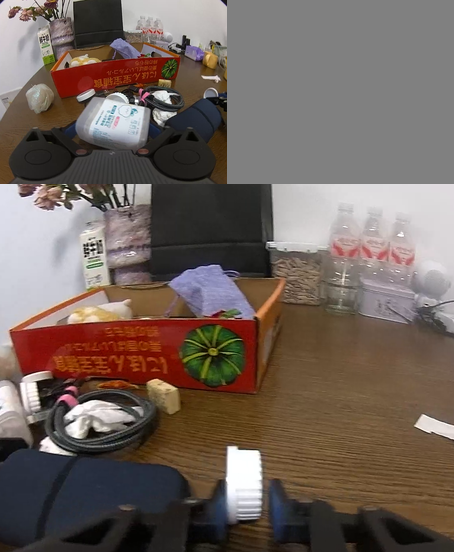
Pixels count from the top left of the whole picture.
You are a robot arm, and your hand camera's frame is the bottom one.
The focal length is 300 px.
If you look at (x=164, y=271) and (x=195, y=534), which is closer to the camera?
(x=195, y=534)

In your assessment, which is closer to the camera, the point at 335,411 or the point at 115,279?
the point at 335,411

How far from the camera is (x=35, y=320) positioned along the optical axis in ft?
1.194

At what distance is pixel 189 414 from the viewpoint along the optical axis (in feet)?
0.813

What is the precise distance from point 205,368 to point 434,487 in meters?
0.210

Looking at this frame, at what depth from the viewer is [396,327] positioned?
1.497ft

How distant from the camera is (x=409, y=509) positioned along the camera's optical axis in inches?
5.58

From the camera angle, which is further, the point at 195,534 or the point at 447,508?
the point at 447,508

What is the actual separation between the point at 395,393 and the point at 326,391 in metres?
0.074

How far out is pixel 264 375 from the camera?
0.305 meters

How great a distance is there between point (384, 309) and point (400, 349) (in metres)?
0.164

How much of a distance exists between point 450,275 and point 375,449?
0.592 metres

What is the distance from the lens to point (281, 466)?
0.187 metres

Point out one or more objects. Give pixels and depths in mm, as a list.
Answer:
- black paper bag (210,214): 554 mm
- worktop (368,376): 298 mm

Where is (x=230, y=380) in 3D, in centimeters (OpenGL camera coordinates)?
(0.3, -1.1, -26.6)

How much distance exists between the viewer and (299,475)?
0.587 feet

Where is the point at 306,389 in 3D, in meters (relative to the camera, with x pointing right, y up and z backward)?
(0.075, -0.019, -0.277)

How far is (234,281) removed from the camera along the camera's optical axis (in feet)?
1.478
